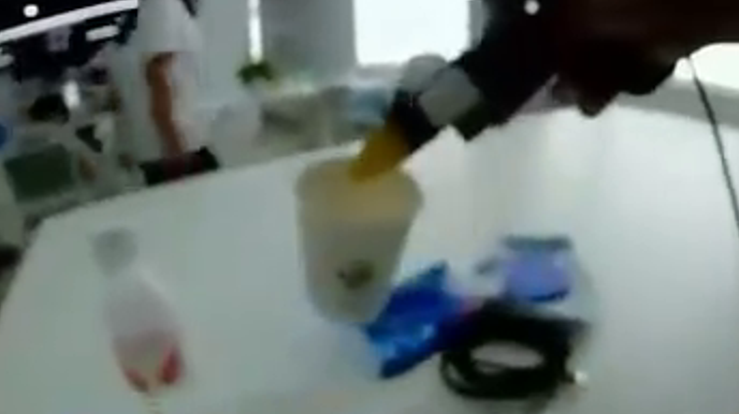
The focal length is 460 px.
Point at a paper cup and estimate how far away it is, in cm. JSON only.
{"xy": [353, 224], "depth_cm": 23.4}
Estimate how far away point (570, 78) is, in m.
0.234
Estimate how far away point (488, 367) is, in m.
0.379
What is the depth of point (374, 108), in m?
3.164
